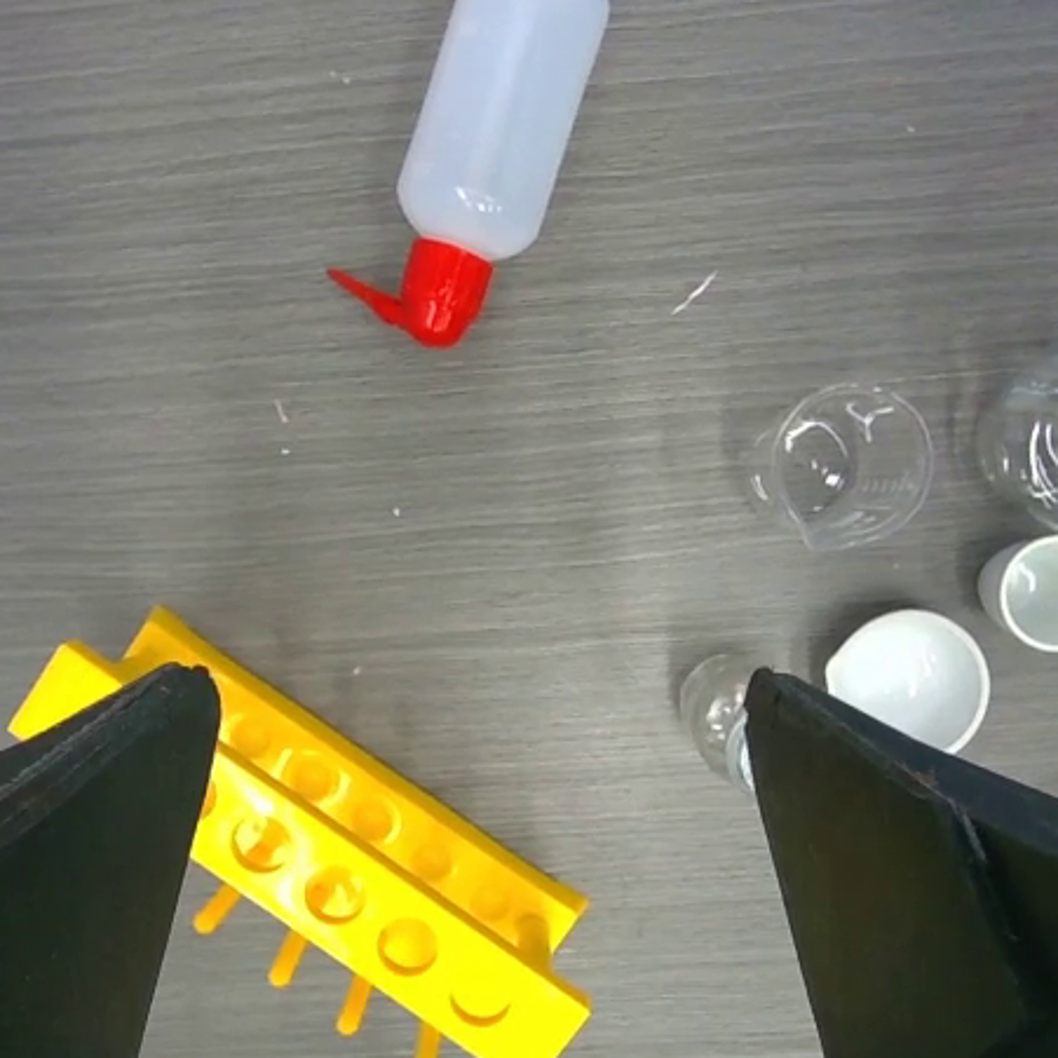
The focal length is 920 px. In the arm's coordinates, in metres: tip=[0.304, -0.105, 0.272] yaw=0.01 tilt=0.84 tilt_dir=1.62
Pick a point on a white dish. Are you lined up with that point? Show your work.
White dish: pixel (911, 669)
Going straight down, the gripper lands at: (508, 588)
Error right in the image ≈ 0.170 m
Error up in the image ≈ -0.033 m
Image right, in the arm's axes = (cos(yaw), sin(yaw)) = (cos(0.01), sin(0.01)) = (1.000, 0.010)
Image up, in the arm's axes = (-sin(yaw), cos(yaw)) = (-0.010, 1.000)
Move = error right * image right + error up * image up = 0.170 * (1.000, 0.010) + (-0.033) * (-0.010, 1.000) = (0.170, -0.031) m
Goal = tip + move = (0.304, -0.105) + (0.170, -0.031) = (0.474, -0.136) m
Distance to move = sqrt(0.170^2 + (-0.031)^2) = 0.173 m
Lined up (within 0.02 m)? 0.173 >= 0.02, so no
